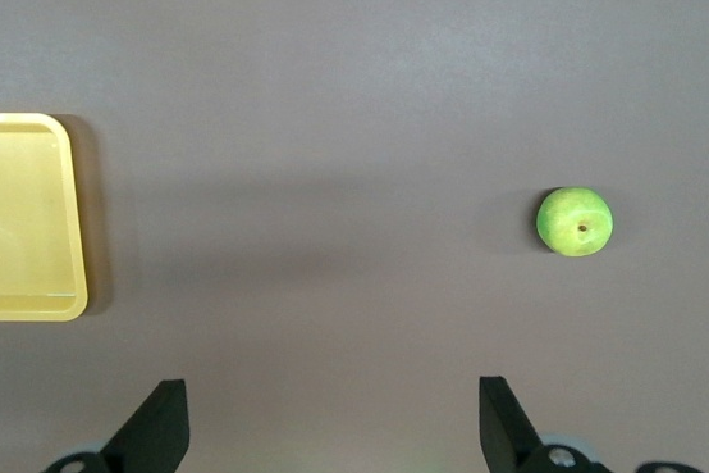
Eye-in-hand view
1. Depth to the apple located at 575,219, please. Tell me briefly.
From the viewpoint of this photo, the apple located at 575,219 is 0.558 meters away.
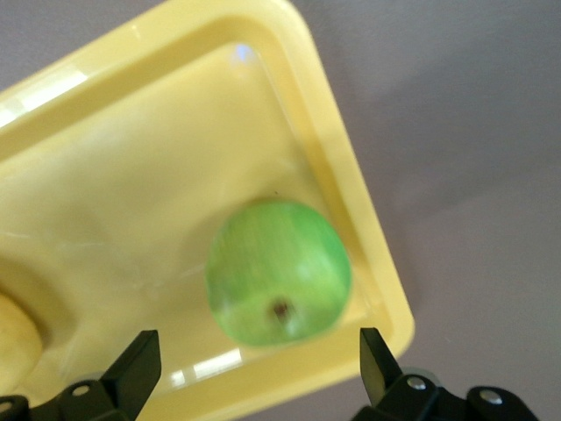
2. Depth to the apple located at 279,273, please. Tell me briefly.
From the viewpoint of this photo, the apple located at 279,273 is 0.155 meters away.
